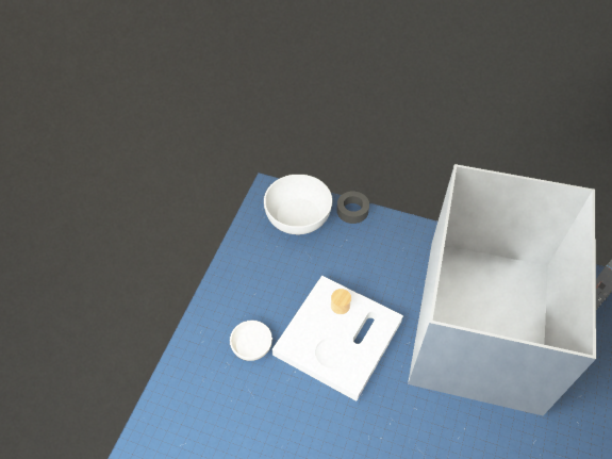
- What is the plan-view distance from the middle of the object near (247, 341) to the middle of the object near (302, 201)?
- 0.243 meters
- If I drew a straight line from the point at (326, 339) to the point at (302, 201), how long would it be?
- 0.261 meters
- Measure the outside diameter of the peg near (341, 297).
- 0.029 meters
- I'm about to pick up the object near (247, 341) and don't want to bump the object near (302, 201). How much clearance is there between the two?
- 0.160 meters
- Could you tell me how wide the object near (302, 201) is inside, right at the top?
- 0.104 meters
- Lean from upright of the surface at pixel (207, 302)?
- 90 deg
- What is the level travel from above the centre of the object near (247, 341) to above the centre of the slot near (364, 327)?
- 0.163 meters
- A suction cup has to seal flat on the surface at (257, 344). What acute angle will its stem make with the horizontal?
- 90 deg
